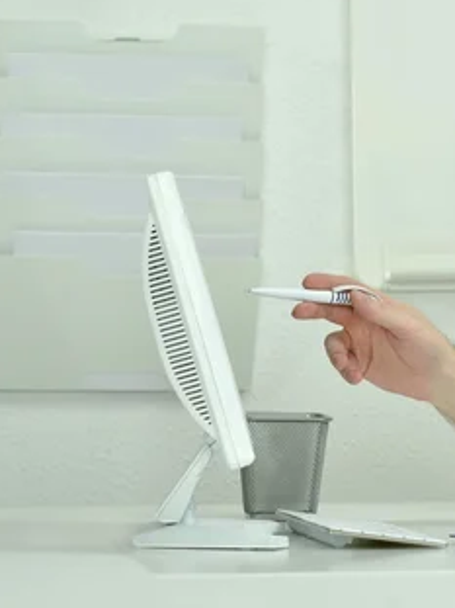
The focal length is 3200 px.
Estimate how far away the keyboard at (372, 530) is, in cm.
341.9
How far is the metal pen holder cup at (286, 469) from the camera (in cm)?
380.2
